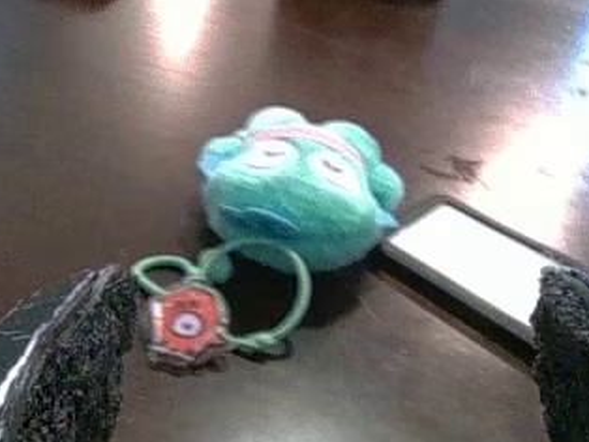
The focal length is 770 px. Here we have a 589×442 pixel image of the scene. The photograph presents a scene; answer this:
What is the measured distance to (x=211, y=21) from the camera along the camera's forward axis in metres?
0.543

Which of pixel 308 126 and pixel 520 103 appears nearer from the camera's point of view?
pixel 308 126

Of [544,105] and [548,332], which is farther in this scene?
[544,105]

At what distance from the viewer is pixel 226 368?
10.63 inches

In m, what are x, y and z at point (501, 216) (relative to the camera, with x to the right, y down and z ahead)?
(0.100, -0.002, 0.381)

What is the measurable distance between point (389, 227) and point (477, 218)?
0.070 meters

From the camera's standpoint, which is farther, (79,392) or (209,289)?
(209,289)

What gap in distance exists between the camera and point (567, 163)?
44.3 centimetres

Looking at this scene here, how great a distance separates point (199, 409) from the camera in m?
0.253

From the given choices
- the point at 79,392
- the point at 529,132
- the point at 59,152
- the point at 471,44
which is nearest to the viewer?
the point at 79,392

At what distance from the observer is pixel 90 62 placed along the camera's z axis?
18.16 inches

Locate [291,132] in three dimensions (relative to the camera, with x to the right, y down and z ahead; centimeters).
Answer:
(-0.2, -3.8, 32.8)

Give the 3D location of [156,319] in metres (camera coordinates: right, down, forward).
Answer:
(-0.050, 0.035, 0.274)

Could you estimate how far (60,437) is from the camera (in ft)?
0.274

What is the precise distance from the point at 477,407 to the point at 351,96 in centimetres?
24.7

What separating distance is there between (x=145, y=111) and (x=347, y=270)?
0.161 meters

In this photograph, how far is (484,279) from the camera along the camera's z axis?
32.5cm

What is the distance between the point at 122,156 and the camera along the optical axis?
376 mm

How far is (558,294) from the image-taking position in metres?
0.107

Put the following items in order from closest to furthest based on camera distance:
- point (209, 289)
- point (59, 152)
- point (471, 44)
1. point (209, 289)
2. point (59, 152)
3. point (471, 44)

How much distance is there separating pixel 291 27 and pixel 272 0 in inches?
2.05

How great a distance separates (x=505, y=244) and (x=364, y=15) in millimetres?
302

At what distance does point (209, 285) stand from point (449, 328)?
0.095m
